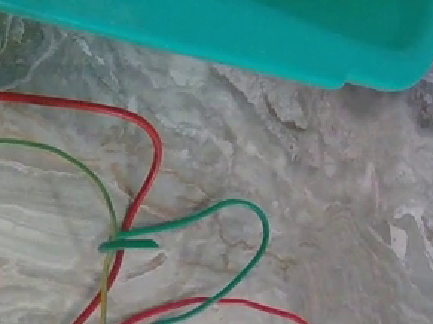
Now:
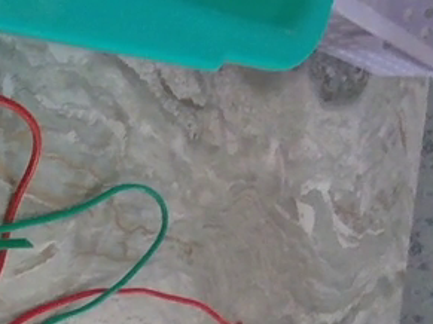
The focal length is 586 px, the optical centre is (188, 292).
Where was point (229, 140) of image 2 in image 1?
[327, 162]
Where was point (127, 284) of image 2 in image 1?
[227, 294]
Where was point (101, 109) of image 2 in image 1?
[212, 129]
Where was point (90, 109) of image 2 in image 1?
[202, 129]
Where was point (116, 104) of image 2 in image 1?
[226, 125]
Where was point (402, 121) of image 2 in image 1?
out of view
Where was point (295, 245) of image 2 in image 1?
[386, 269]
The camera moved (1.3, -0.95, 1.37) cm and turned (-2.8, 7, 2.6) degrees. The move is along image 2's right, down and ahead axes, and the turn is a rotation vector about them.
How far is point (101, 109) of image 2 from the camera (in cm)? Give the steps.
Same point in image 1: (212, 129)
Lens distortion: small
With the camera's turn undone = (212, 129) rotated by (2.8, -7, -2.6) degrees = (132, 98)
Parallax in x = 132 - 101 = 31 px
Pixels from centre = 132 - 188 = -56 px
Depth = (focal length * move right - pixels from centre * move ahead) / parallax = (586 * 1.3 - (-56) * 1.37) / 31 = (761.8 - (-76.72)) / 31 = 838.52 / 31 = 27.0 cm
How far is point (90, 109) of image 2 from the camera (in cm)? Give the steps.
Same point in image 1: (202, 129)
Lens distortion: small
With the camera's turn undone = (202, 129) rotated by (2.8, -7, -2.6) degrees = (122, 98)
Parallax in x = 122 - 90 = 32 px
Pixels from centre = 122 - 188 = -66 px
Depth = (focal length * move right - pixels from centre * move ahead) / parallax = (586 * 1.3 - (-66) * 1.37) / 32 = (761.8 - (-90.42)) / 32 = 852.22 / 32 = 26.6 cm
